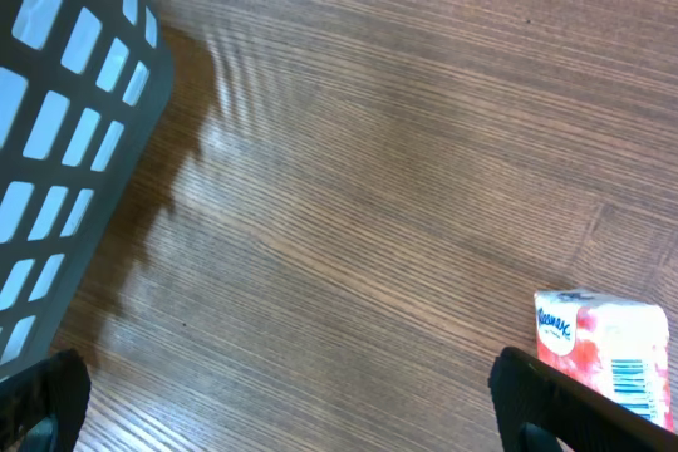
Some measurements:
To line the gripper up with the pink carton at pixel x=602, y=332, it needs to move 12.5 cm right.
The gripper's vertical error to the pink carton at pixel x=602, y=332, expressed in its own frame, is 3.7 cm down.
